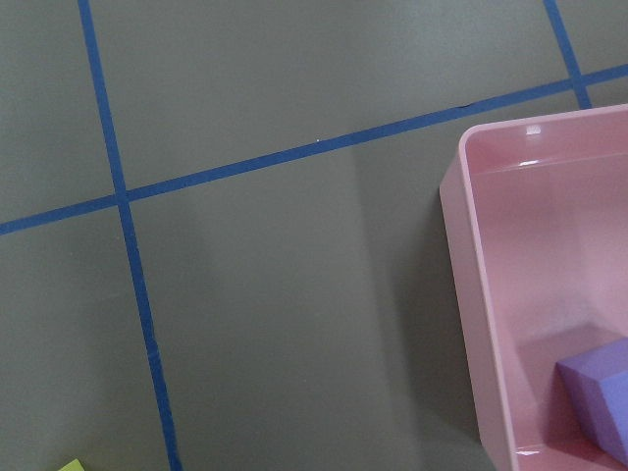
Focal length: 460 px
I want to know how far the point at (154, 259) is from the camera. (Unit: inches)
Answer:
about 16in
Checking: how far is the point at (250, 187) from my camera right now (inches)?
Answer:
about 16in
Is the camera more than 7in away from the point at (235, 120)? Return a boolean.
Answer:
true
What's the as-the-crow-flies distance from the point at (154, 259) to the point at (584, 54) (inches)?
Answer:
about 16in
Depth estimate for the point at (85, 291), please. (Unit: inches)
Answer:
about 16in
Range to the point at (423, 16) (inches)?
Answer:
about 16in
